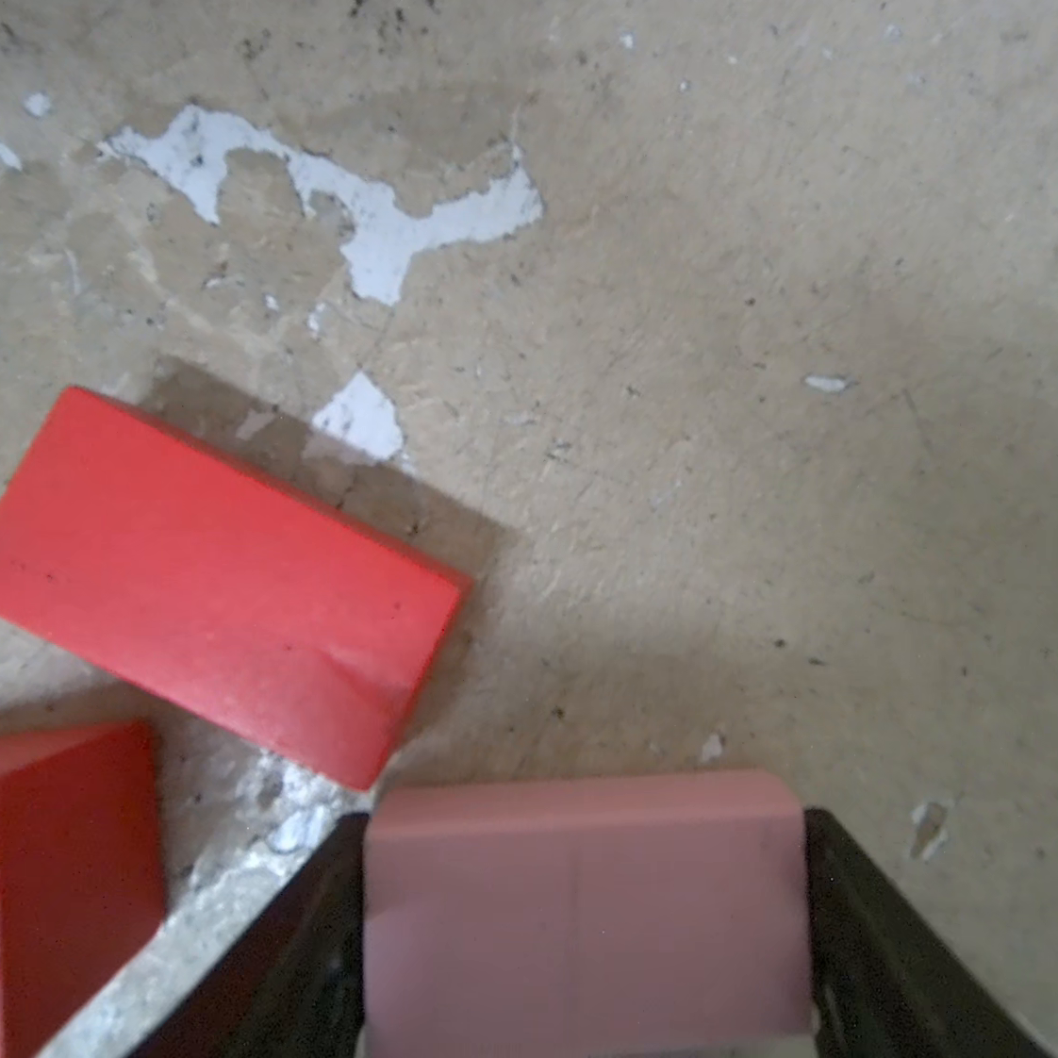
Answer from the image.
How long is the red block at (x=153, y=553), as best you can tell? Answer: 0.060 m
How far is the pink block at (x=586, y=914) from me, looking through this camera? Answer: 0.080 m
How much is the distance from the red block at (x=153, y=553) to the pink block at (x=586, y=914)? Answer: 0.072 m
